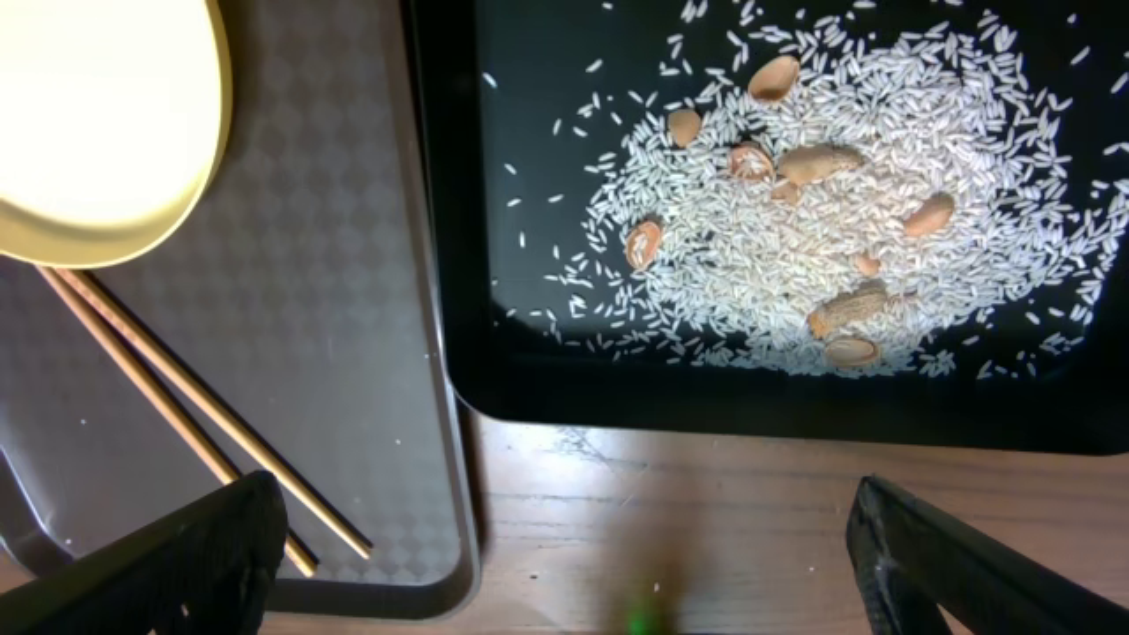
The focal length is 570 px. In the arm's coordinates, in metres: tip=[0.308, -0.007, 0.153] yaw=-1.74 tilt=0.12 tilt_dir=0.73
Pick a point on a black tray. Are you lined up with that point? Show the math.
Black tray: at (526, 380)
Going straight down, the gripper lands at: (597, 266)
Gap right in the image ≈ -0.031 m
Gap up in the image ≈ -0.052 m
Image right, in the arm's axes = (cos(yaw), sin(yaw)) = (cos(-1.74), sin(-1.74)) = (-0.168, -0.986)
Image up, in the arm's axes = (-sin(yaw), cos(yaw)) = (0.986, -0.168)
Move = gap right * image right + gap up * image up = -0.031 * (-0.168, -0.986) + (-0.052) * (0.986, -0.168) = (-0.046, 0.039) m
Goal = tip + move = (0.308, -0.007) + (-0.046, 0.039) = (0.262, 0.032) m
Length of the move = sqrt((-0.046)^2 + 0.039^2) = 0.060 m
Lined up (within 0.02 m)? 0.060 >= 0.02, so no
